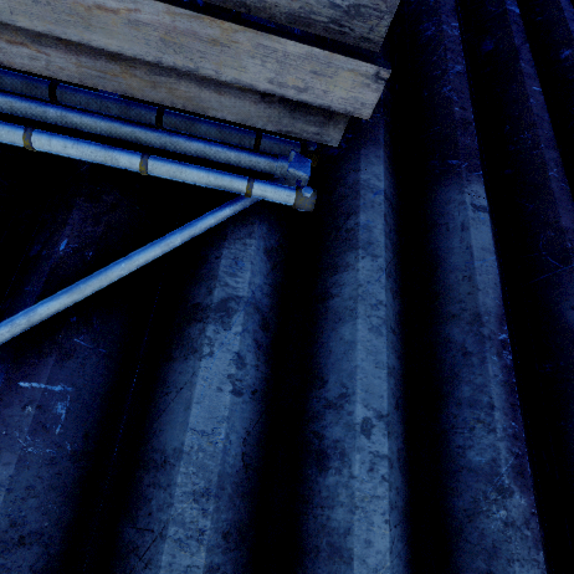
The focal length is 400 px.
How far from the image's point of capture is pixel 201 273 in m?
1.40

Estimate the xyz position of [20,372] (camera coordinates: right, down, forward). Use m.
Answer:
(-0.72, 0.23, 1.10)

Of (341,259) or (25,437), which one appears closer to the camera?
(25,437)

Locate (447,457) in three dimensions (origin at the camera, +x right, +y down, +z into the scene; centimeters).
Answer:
(56, 59, 135)

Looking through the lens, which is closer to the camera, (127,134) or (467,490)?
(467,490)

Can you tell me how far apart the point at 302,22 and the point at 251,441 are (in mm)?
1189

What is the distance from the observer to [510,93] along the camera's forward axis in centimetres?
231

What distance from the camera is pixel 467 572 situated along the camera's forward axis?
118cm

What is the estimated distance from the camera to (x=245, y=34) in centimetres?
106

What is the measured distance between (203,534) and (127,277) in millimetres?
827

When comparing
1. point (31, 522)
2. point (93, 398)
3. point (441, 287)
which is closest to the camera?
point (31, 522)

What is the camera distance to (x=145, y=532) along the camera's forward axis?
41.0 inches

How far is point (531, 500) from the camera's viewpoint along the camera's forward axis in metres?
1.22

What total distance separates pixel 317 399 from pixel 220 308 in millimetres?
444

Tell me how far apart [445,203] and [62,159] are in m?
1.62

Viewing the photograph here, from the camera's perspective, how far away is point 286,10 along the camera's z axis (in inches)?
40.8

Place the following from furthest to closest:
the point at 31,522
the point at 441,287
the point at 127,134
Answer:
the point at 441,287 → the point at 127,134 → the point at 31,522

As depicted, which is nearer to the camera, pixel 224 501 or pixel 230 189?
pixel 224 501

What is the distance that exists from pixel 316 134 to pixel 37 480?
4.31ft

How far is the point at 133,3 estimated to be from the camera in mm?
1029

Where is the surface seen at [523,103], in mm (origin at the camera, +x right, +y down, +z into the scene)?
(1345, -1036, 2228)

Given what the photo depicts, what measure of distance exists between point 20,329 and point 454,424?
139cm

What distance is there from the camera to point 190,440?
43.8 inches
